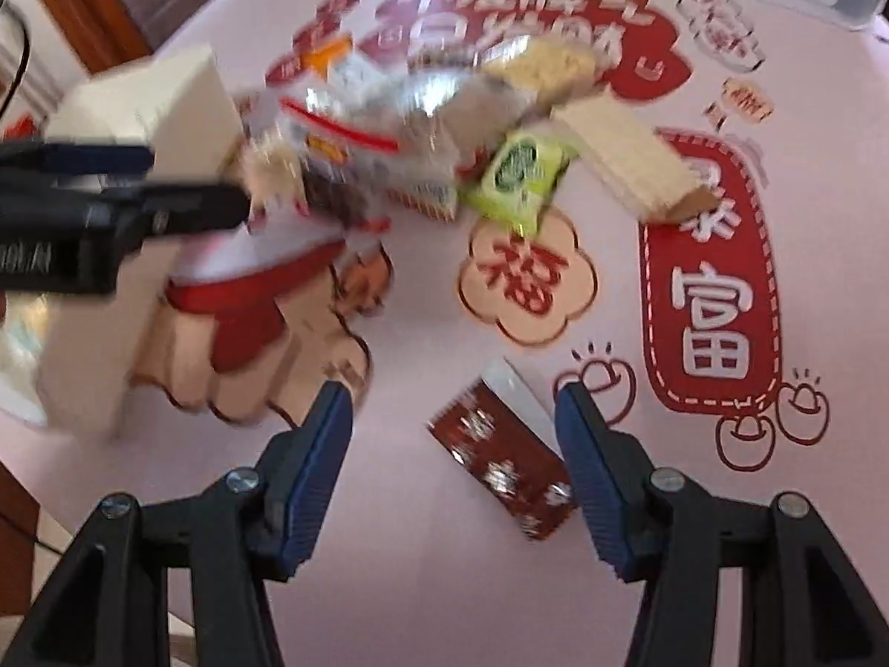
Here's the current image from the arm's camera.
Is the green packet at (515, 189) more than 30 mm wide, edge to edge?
yes

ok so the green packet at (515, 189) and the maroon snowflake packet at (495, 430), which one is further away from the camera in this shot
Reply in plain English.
That would be the green packet.

